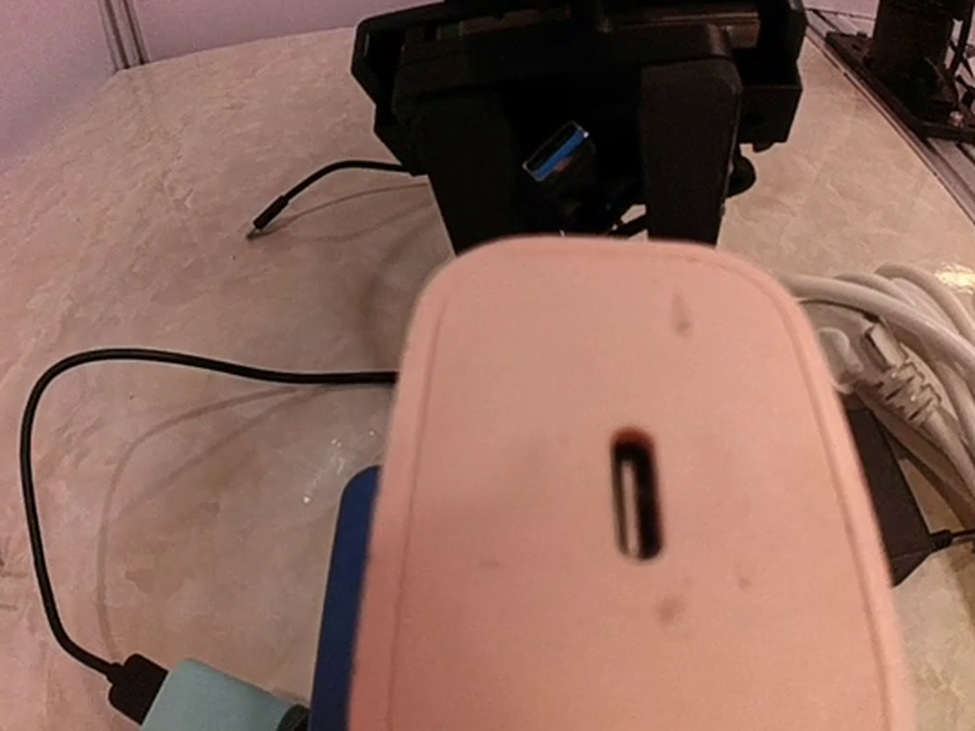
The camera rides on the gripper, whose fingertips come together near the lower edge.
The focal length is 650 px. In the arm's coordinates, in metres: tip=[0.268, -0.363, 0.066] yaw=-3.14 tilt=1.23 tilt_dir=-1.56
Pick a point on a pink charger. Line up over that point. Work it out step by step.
Pink charger: at (627, 613)
Where the gripper would land: (566, 696)
Offset right in the picture ≈ 0.005 m
Offset up in the picture ≈ -0.012 m (measured in the arm's xy plane; from this camera angle, the point appears above the landing spot)
Picture right, in the arm's axes = (cos(yaw), sin(yaw)) = (cos(-3.14), sin(-3.14)) = (-1.000, -0.002)
Picture up, in the arm's axes = (-sin(yaw), cos(yaw)) = (0.002, -1.000)
Move = offset right × picture right + offset up × picture up = 0.005 × (-1.000, -0.002) + (-0.012) × (0.002, -1.000) = (-0.005, 0.012) m
Goal = tip + move = (0.268, -0.363) + (-0.005, 0.012) = (0.263, -0.351) m
Length of the move = √((-0.005)² + 0.012²) = 0.013 m
Lined up to begin with (within 0.02 m)? 0.013 < 0.02, so yes
